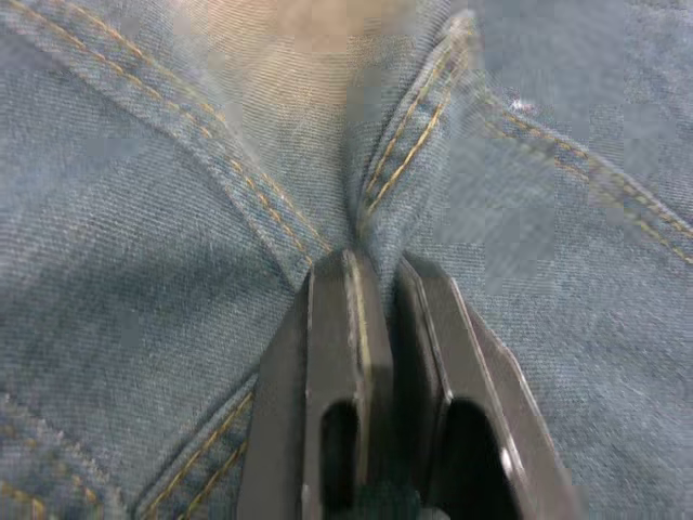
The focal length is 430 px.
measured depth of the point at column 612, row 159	0.114 m
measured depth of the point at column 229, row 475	0.074 m
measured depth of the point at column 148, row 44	0.098 m
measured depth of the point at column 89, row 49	0.093 m
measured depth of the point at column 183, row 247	0.087 m
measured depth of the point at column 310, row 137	0.106 m
